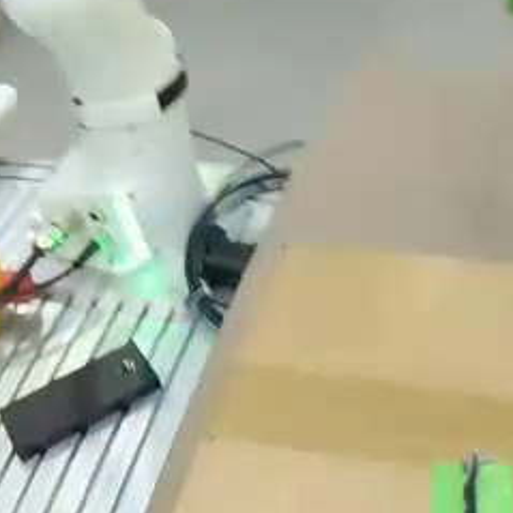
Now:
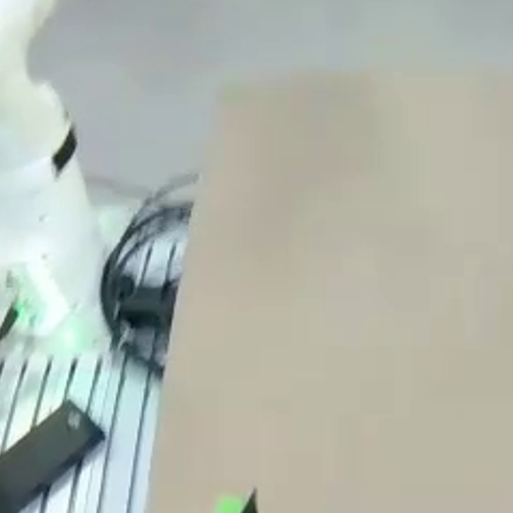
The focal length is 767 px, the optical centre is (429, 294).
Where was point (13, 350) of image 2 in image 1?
[86, 284]
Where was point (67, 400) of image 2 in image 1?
[130, 343]
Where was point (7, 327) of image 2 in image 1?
[83, 259]
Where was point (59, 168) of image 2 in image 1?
[162, 108]
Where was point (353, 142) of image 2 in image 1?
[476, 130]
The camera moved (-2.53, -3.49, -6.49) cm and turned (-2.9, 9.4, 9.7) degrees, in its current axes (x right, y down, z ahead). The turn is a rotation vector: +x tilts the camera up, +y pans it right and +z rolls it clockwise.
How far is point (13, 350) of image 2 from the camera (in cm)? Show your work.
In image 1: (86, 284)
Lens distortion: too large to triangulate
Estimated depth ≈ 75.4 cm
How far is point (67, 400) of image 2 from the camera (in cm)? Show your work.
In image 1: (130, 343)
Lens distortion: too large to triangulate
Estimated depth ≈ 70.6 cm
